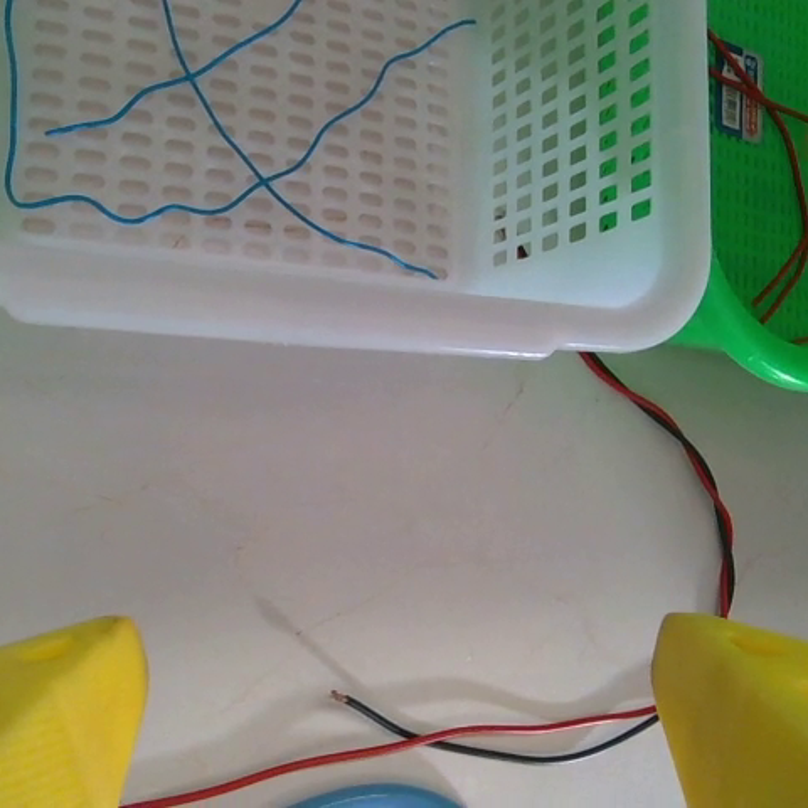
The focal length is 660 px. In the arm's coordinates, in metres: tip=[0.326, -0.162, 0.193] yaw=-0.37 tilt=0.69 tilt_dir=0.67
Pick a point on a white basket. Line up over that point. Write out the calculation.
White basket: at (270, 312)
Where the gripper would land: (224, 552)
Error right in the image ≈ -0.004 m
Error up in the image ≈ 0.067 m
Image right, in the arm's axes = (cos(yaw), sin(yaw)) = (cos(-0.37), sin(-0.37)) = (0.932, -0.362)
Image up, in the arm's axes = (-sin(yaw), cos(yaw)) = (0.362, 0.932)
Move = error right × image right + error up × image up = -0.004 × (0.932, -0.362) + 0.067 × (0.362, 0.932) = (0.021, 0.064) m
Goal = tip + move = (0.326, -0.162) + (0.021, 0.064) = (0.347, -0.098) m
Distance to move = √(0.021² + 0.064²) = 0.067 m
Lined up to begin with (within 0.02 m)? 0.067 ≥ 0.02, so no
